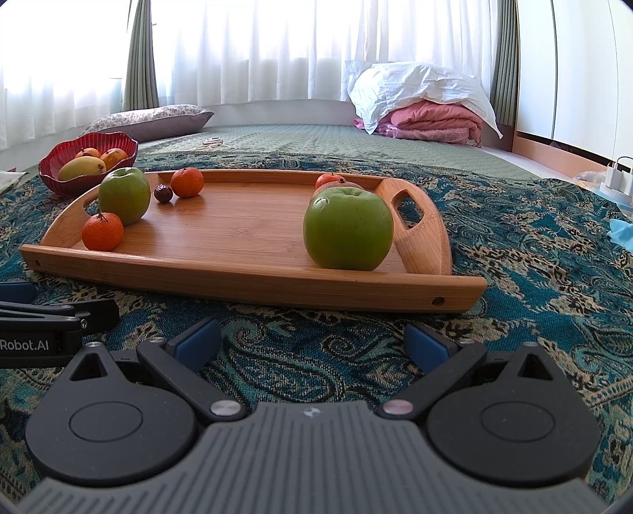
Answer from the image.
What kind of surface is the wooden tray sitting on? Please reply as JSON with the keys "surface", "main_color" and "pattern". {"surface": "cloth", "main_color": "dark teal", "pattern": "paisley"}
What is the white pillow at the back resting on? Folded pink bedding
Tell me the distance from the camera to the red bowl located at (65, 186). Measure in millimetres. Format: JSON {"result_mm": 360}
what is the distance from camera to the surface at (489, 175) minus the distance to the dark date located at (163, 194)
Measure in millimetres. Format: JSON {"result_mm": 316}
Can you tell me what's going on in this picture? A black gripper faces a wooden tray holding green apples and small orange fruits on a patterned cloth, with a red bowl of fruit, bedding and bright curtained windows behind it.
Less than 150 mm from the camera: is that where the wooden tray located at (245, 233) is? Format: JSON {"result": false}
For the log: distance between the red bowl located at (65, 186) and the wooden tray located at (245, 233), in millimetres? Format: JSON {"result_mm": 396}
